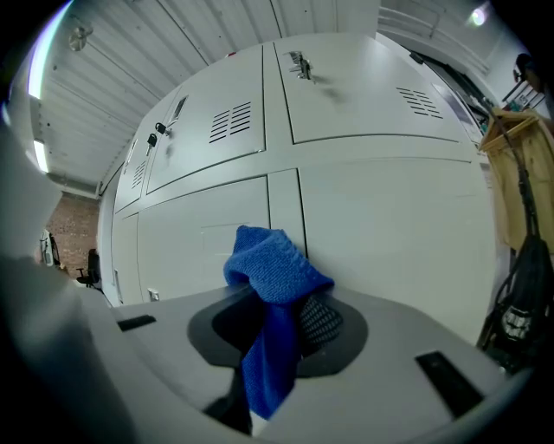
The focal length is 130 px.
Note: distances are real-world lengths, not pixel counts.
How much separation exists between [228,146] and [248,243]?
0.126 m

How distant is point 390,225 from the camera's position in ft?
0.316

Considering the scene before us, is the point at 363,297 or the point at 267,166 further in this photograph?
the point at 267,166

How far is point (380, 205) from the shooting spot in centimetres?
10.1

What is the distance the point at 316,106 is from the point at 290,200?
12.8 cm

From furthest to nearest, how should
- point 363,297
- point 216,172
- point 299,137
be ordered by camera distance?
1. point 216,172
2. point 299,137
3. point 363,297

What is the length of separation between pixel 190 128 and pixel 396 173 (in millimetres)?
317

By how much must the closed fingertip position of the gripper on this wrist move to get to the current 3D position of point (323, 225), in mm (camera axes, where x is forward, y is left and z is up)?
(5, -47, 46)

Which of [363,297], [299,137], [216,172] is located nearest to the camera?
[363,297]

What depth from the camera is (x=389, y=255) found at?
0.094 m

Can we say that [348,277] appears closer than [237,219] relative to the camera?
Yes

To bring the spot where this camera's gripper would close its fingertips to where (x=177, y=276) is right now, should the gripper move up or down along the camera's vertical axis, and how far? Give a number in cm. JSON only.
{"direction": "down", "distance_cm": 2.7}

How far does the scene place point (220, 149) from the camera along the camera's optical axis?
6.09 inches

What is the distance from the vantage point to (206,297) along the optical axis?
0.214 feet

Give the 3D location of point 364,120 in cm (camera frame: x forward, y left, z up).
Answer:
(11.3, -10.1, 11.3)

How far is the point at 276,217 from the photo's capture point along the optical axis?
0.405 feet

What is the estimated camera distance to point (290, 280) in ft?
0.251

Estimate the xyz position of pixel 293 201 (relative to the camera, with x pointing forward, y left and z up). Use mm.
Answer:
(121, -15, 16)

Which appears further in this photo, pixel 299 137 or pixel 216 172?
pixel 216 172

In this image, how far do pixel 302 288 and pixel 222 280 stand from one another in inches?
3.74

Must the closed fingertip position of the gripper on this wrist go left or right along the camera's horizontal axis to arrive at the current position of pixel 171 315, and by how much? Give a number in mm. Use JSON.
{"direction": "left", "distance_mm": 43}

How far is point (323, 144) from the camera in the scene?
121 mm

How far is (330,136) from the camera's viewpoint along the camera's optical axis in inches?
4.74

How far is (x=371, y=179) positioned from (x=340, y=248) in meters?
0.072

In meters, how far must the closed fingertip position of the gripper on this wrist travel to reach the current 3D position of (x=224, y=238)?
0.065

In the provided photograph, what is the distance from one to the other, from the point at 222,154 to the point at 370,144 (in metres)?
0.173

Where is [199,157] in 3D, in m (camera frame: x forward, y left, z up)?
(0.164, 0.113, 0.088)
